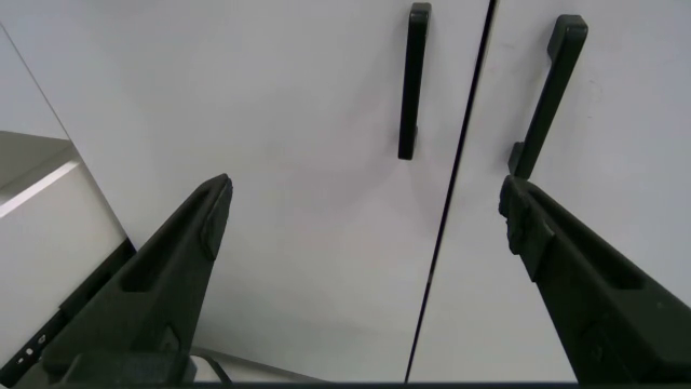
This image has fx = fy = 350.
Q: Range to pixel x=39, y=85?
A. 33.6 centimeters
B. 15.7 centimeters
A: A
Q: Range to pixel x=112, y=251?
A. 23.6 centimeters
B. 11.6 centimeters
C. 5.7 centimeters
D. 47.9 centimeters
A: D
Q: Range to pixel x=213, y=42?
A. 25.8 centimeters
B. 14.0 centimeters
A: A
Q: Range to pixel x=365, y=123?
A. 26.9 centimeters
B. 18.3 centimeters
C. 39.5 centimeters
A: A
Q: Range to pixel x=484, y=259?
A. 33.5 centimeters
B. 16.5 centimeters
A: A
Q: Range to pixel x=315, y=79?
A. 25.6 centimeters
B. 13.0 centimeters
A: A
